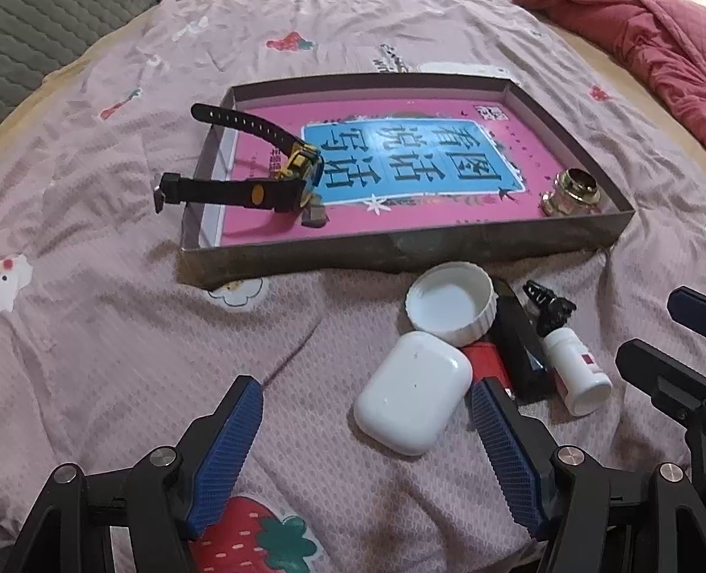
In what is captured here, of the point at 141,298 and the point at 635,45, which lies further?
the point at 635,45

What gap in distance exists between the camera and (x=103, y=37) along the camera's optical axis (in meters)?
0.593

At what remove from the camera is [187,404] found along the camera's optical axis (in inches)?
6.46

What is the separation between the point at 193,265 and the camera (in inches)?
7.57

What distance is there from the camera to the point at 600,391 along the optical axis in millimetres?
152

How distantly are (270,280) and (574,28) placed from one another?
1.120 meters

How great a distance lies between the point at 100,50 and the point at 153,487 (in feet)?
2.773

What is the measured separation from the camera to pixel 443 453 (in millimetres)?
162

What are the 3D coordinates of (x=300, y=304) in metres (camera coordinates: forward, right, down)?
(0.195, -0.028, 0.009)

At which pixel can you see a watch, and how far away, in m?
[257,186], 0.207 m

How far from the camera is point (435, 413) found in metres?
0.160

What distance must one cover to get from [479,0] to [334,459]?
1.020 meters

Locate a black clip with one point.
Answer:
(549, 304)

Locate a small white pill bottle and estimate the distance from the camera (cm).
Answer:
[578, 367], 16.0 cm

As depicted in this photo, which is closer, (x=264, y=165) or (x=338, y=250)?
(x=338, y=250)

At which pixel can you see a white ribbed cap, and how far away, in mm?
(450, 308), 195 mm

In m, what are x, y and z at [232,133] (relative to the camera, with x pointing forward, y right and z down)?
(0.300, -0.110, -0.137)

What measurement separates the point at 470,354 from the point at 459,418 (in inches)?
1.39

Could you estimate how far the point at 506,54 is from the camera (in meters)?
0.471

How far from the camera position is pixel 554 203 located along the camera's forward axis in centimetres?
23.7

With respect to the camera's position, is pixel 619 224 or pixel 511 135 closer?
pixel 619 224

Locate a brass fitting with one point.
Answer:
[574,194]

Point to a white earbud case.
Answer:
(413, 394)
